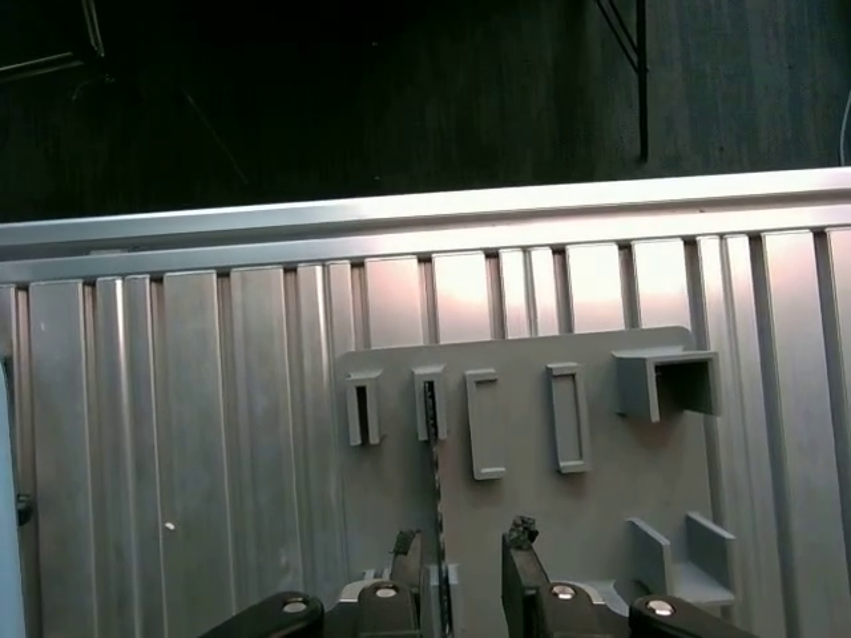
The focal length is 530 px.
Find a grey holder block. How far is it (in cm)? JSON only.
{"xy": [669, 388], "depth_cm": 30.3}
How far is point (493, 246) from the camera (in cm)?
31.2
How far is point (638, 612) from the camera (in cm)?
10.8
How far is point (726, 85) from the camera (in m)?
1.175
